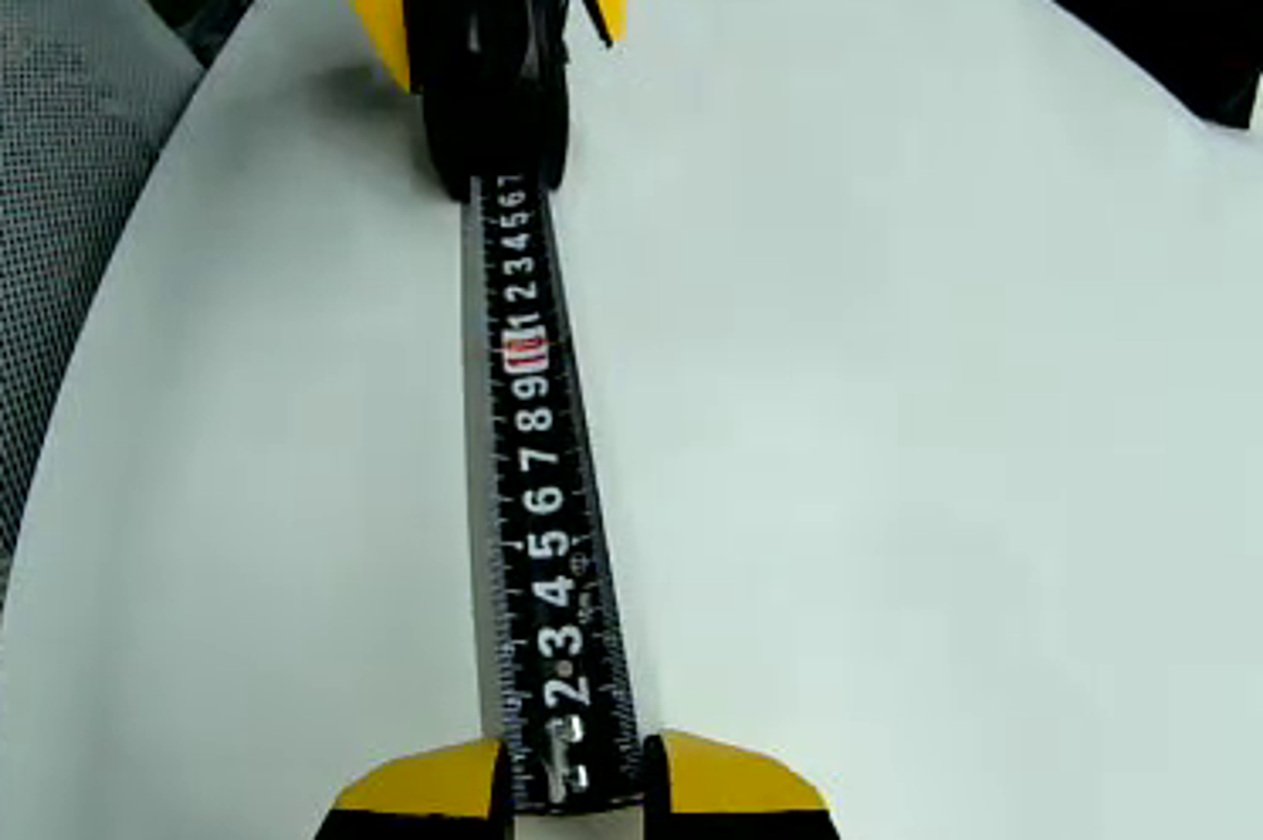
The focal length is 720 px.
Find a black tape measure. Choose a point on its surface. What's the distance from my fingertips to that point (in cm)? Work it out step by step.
Where the fingertips would meet: pixel (600, 713), depth ≈ 12.5 cm
Black tape measure: pixel (560, 641), depth ≈ 12.9 cm
Forward = object depth - fingertip depth = 12.9 - 12.5 = 0.4 cm
Right of the fingertips ≈ -0.8 cm
Down from the fingertips ≈ -1.4 cm
Distance = √(forward² + right² + down²) = √(0.4² + (-0.8)² + (-1.4)²) = 1.7 cm
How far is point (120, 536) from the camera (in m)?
0.154
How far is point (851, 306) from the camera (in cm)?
19.4
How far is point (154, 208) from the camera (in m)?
0.230
